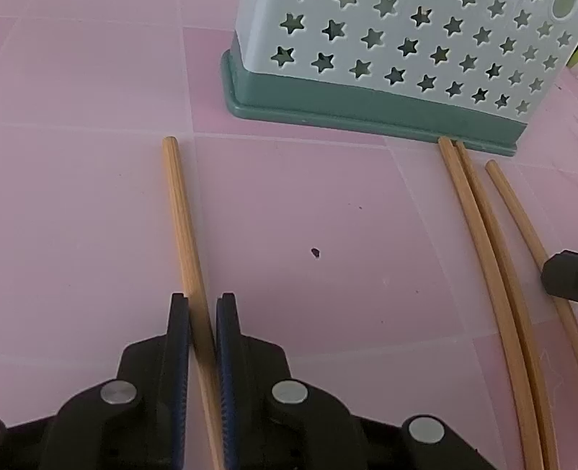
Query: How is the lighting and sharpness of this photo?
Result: Evenly lit, slightly soft
Query: distance camera point (x=544, y=63)
[m]
Result: About 0.202 metres.
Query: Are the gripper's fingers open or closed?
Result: Slightly open, around a stick
Query: Where along the depth axis is the green utensil holder at (x=415, y=14), counting from the camera? [m]
Result: 0.171 metres.
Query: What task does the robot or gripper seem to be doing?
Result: It seems to be picking up thin wooden sticks from a pink surface, one at a time.
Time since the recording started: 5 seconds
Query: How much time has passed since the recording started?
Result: 5 seconds have passed since the recording started.
Query: Please tell me whether point (x=170, y=132) or point (x=162, y=58) is farther from the camera.
Result: I think point (x=162, y=58).
